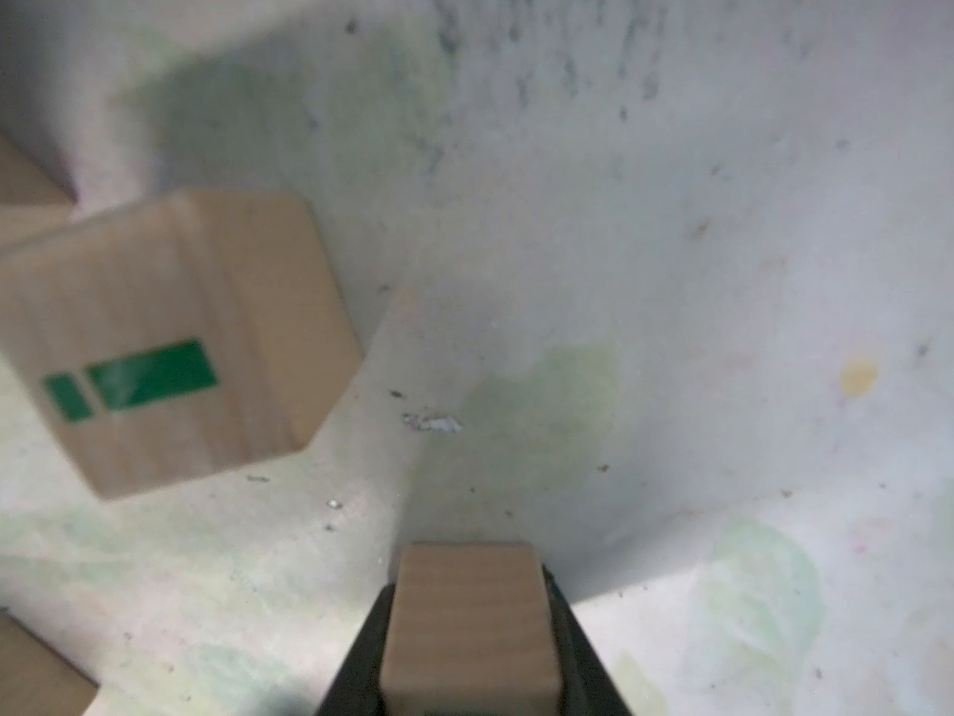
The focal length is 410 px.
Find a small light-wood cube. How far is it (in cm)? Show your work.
Position in the image: (472, 654)
Edges: (388, 629), (551, 629)
Size in pixels = 551 - 388 = 163 px
Actual size: about 3.0 cm
Depth = focal length * actual size / size in pixels = 410 * 3.0 / 163 = 7.5 cm
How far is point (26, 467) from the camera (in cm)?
8.6
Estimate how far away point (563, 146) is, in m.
0.065
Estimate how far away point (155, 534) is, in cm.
9.2
